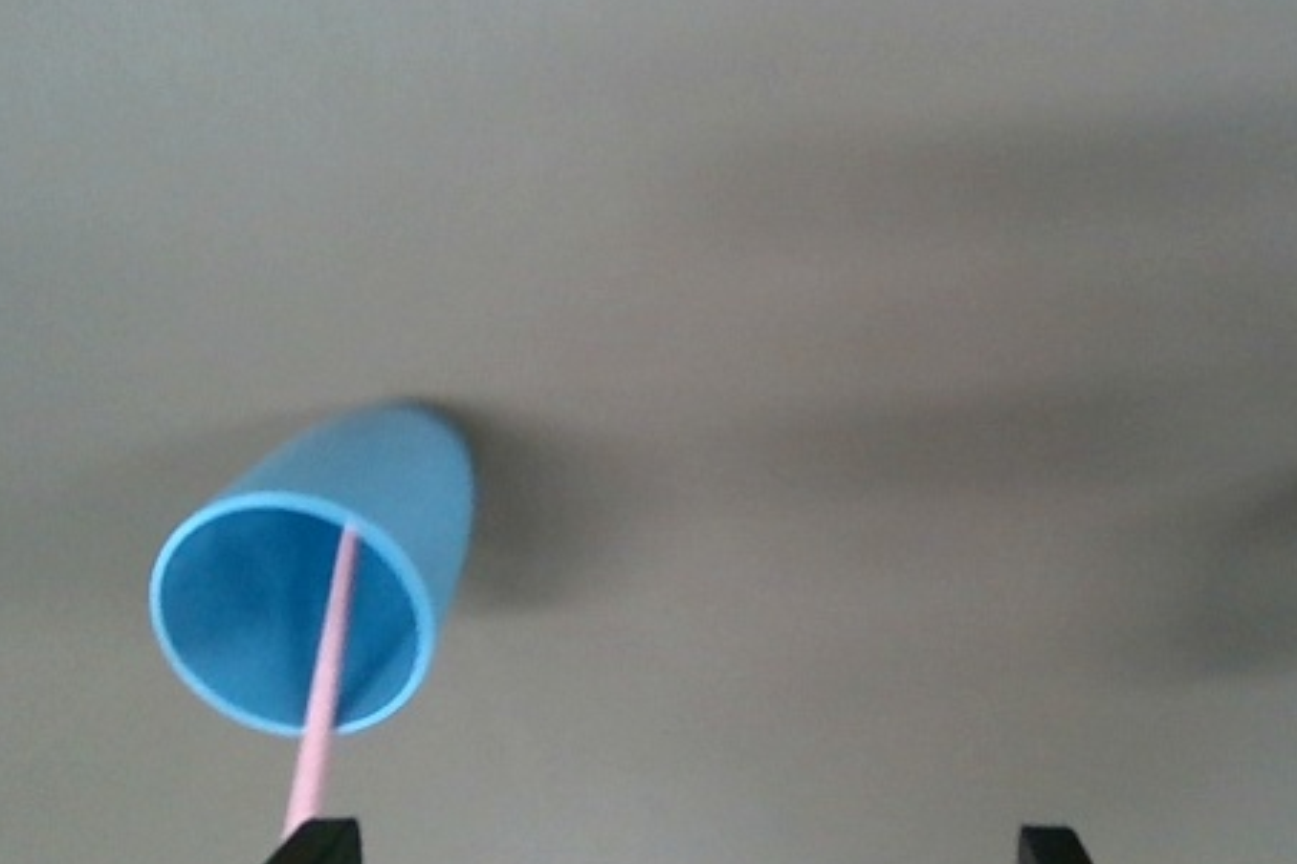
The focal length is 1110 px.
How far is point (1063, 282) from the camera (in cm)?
38.1
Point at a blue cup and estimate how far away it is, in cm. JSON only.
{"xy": [242, 572], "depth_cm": 33.6}
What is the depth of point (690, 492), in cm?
40.9
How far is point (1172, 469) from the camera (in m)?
0.409
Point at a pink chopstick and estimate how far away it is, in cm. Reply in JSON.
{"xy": [325, 684], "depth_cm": 28.5}
